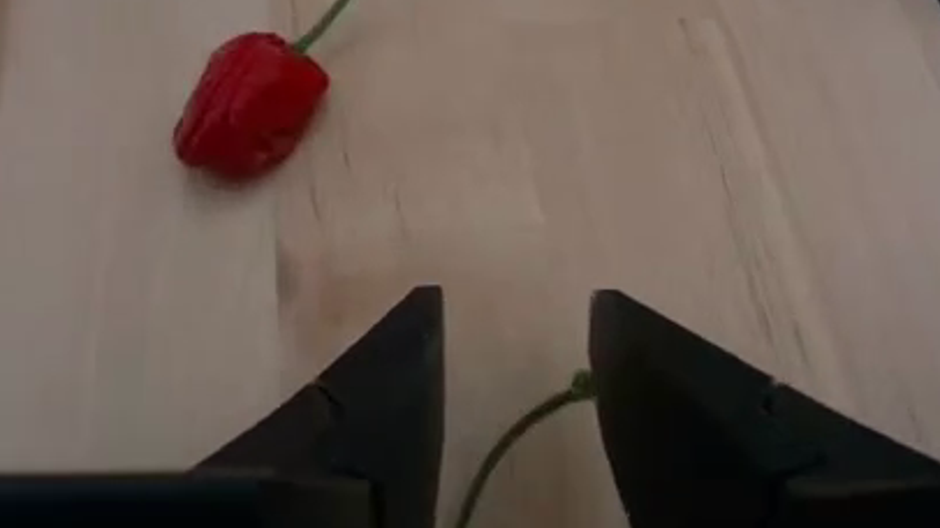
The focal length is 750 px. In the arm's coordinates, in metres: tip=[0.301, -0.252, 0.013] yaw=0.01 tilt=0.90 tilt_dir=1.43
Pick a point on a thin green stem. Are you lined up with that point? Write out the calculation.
Thin green stem: at (485, 473)
Where the gripper would land if lowered straight down: (494, 360)
Gap right in the image ≈ -0.002 m
Gap up in the image ≈ -0.018 m
Image right, in the arm's axes = (cos(yaw), sin(yaw)) = (cos(0.01), sin(0.01)) = (1.000, 0.010)
Image up, in the arm's axes = (-sin(yaw), cos(yaw)) = (-0.010, 1.000)
Move = gap right · image right + gap up · image up = -0.002 · (1.000, 0.010) + (-0.018) · (-0.010, 1.000) = (-0.002, -0.018) m
Goal = tip + move = (0.301, -0.252) + (-0.002, -0.018) = (0.299, -0.270) m
Length of the move = √((-0.002)² + (-0.018)²) = 0.018 m
Lined up (within 0.02 m)? 0.018 < 0.02, so yes
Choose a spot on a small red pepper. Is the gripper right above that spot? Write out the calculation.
Small red pepper: at (251, 112)
Where the gripper would land if lowered straight down: (494, 360)
Gap right in the image ≈ -0.043 m
Gap up in the image ≈ 0.036 m
Image right, in the arm's axes = (cos(yaw), sin(yaw)) = (cos(0.01), sin(0.01)) = (1.000, 0.010)
Image up, in the arm's axes = (-sin(yaw), cos(yaw)) = (-0.010, 1.000)
Move = gap right · image right + gap up · image up = -0.043 · (1.000, 0.010) + 0.036 · (-0.010, 1.000) = (-0.043, 0.036) m
Goal = tip + move = (0.301, -0.252) + (-0.043, 0.036) = (0.258, -0.216) m
Length of the move = √((-0.043)² + 0.036²) = 0.056 m
Lined up (within 0.02 m)? 0.056 ≥ 0.02, so no
